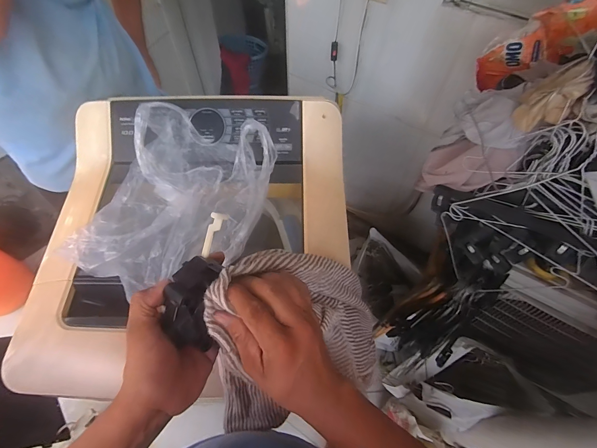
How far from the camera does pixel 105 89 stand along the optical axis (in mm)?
667

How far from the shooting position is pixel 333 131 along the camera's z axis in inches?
23.88

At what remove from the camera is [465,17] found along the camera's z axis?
81.5 centimetres

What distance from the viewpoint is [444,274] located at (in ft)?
2.481

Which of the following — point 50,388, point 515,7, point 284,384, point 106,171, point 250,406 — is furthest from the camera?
point 515,7

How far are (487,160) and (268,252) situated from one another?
0.464 m

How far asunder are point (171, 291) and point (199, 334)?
0.163ft

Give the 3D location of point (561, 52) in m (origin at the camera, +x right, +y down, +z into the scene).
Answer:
(0.495, -0.323, 0.578)

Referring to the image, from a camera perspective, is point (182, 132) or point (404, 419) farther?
point (404, 419)

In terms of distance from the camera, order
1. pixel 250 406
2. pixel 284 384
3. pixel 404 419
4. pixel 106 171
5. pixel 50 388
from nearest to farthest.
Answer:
pixel 284 384 < pixel 250 406 < pixel 50 388 < pixel 106 171 < pixel 404 419

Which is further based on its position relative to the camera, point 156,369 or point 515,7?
point 515,7

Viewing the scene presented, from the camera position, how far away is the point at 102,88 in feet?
2.170

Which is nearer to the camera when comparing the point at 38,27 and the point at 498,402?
the point at 38,27

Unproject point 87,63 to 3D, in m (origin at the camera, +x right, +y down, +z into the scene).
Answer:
(-0.432, -0.328, 0.628)

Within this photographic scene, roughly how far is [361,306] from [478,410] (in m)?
0.702

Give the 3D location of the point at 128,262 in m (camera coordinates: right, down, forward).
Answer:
(-0.281, 0.064, 0.509)

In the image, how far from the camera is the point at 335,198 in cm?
59.2

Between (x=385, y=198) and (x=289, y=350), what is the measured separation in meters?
1.212

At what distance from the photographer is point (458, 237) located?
723 mm

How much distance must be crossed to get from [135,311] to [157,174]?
37.1 cm

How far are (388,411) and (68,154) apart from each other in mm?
1205

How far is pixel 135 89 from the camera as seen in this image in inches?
29.39

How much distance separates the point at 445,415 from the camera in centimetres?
93.6
